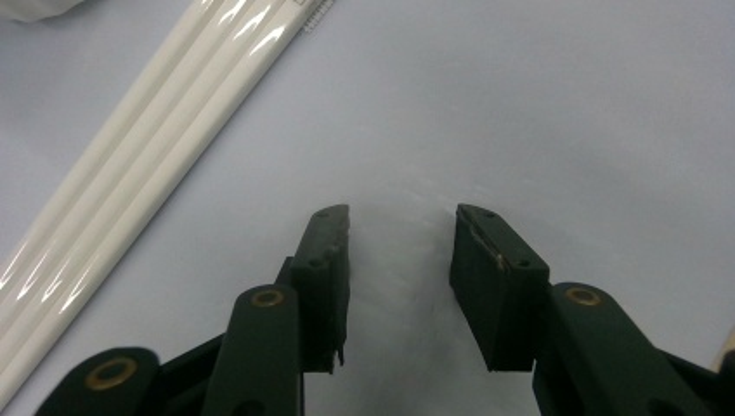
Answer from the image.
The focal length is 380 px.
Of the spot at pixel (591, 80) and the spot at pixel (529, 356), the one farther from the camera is the spot at pixel (591, 80).
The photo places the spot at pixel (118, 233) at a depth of 106 millimetres.
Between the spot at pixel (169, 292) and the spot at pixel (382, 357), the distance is 64 millimetres.
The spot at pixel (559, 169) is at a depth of 113 millimetres.
